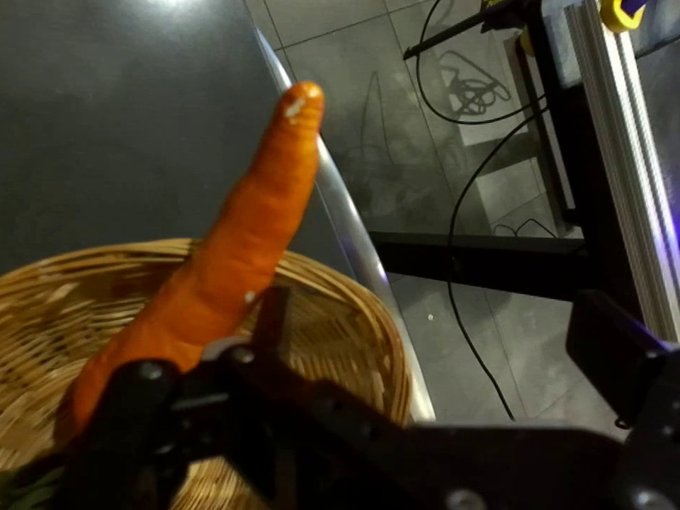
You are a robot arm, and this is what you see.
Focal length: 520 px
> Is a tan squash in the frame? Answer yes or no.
no
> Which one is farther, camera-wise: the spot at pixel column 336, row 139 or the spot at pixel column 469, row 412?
the spot at pixel column 469, row 412
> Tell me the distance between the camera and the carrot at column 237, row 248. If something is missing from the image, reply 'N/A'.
0.15 metres
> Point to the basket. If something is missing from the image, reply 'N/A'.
column 336, row 311
